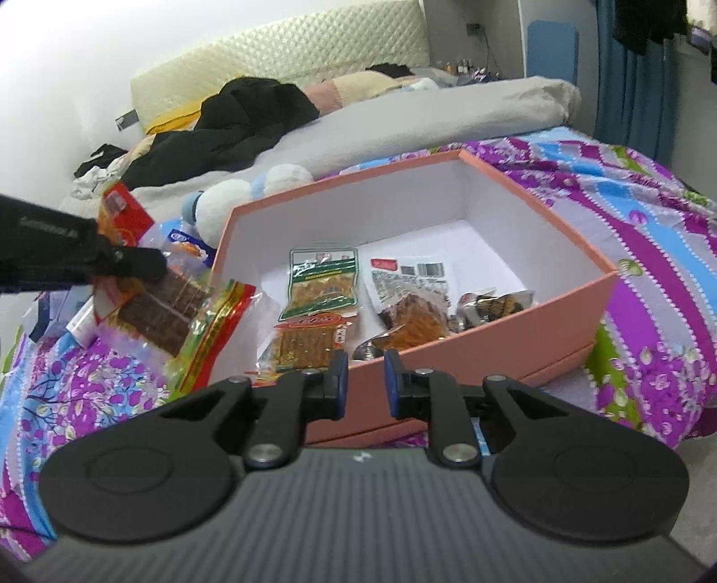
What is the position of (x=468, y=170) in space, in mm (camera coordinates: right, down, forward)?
(145, -149, 434)

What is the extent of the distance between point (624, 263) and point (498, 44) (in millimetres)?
1937

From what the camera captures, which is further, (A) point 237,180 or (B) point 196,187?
(B) point 196,187

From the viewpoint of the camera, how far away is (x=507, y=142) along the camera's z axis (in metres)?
0.628

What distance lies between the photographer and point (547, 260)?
0.309 m

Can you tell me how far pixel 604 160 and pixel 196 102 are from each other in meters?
1.900

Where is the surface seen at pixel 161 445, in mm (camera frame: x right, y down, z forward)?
(-41, 34, 51)

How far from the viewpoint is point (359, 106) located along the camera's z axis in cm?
92.8

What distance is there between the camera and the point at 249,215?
1.446 feet

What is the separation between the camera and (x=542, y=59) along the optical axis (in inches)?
52.08

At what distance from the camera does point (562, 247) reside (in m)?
0.277

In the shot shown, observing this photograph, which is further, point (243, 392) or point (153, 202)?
point (153, 202)

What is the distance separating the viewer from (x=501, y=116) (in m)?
0.740

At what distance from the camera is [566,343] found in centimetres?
23.9

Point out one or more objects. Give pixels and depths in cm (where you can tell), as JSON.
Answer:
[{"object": "green packet", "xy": [325, 283], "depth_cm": 44.3}, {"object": "clear barcode packet", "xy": [408, 287]}]

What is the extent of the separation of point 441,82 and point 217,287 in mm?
1282

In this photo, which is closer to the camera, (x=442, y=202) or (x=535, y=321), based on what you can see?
(x=535, y=321)

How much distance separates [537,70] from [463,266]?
1701 millimetres
